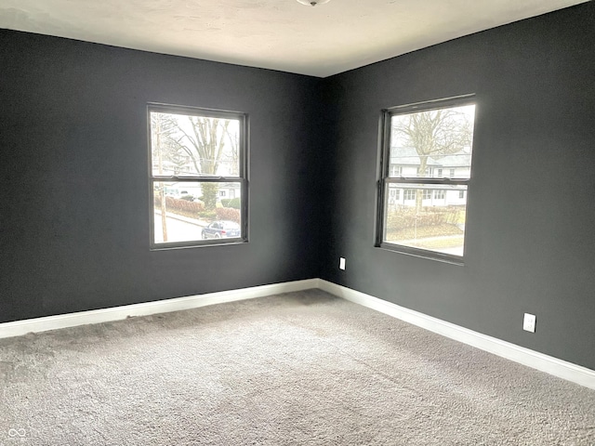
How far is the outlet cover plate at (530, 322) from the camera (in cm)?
299.6
